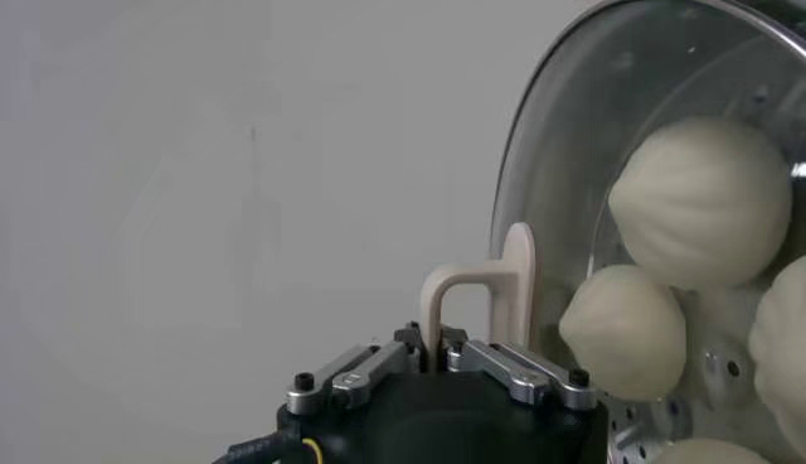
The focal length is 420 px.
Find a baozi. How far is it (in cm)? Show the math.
Location: (700, 193)
Endpoints: (659, 278), (749, 127)
Size in pixels = sqrt((749 - 659)^2 + (278 - 127)^2) = 176 px
True size: about 7.2 cm
Distance = focal length * true size / size in pixels = 420 * 7.2 / 176 = 17.2 cm
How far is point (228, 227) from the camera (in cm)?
46.7
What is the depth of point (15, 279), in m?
0.468
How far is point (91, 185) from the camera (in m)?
0.461
